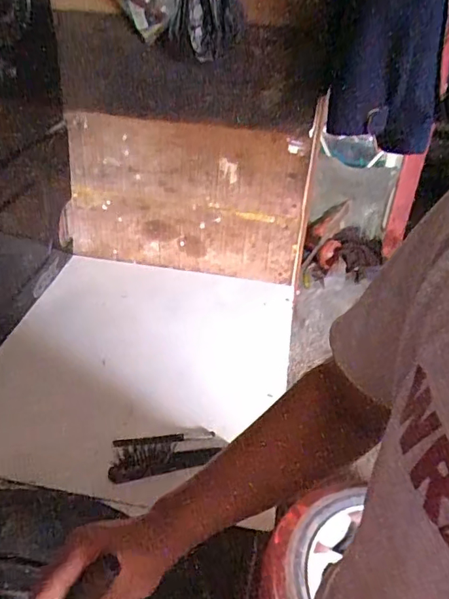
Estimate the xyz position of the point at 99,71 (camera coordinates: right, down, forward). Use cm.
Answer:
(-26.4, -48.1, 105.5)

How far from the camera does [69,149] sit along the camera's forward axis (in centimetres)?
108.6

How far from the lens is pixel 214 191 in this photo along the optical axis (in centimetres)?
109.9

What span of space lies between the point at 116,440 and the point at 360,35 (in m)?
0.76

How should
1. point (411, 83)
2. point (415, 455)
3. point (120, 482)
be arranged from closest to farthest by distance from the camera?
point (415, 455), point (120, 482), point (411, 83)

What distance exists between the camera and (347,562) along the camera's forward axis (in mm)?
316

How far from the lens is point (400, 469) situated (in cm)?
27.5

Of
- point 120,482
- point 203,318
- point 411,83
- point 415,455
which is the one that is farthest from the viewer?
point 203,318

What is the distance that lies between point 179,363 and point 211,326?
124 millimetres

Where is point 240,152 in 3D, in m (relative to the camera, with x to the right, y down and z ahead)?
(0.032, -0.304, 1.046)

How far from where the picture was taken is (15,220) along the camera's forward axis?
3.608 feet

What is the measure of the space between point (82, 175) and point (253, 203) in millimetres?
400

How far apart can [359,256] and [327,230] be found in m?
0.20

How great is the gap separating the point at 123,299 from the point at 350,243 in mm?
1569

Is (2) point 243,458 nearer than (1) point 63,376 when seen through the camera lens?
Yes

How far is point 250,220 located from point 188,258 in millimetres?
179

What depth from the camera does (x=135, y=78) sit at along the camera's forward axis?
1095mm

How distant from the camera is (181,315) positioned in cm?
110.8

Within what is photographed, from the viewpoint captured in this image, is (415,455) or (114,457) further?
(114,457)

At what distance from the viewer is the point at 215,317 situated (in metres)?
1.11

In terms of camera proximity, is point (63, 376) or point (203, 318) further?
point (203, 318)

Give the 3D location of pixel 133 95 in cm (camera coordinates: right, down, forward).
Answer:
(-21.3, -47.3, 116.6)

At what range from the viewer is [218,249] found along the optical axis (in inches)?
46.19
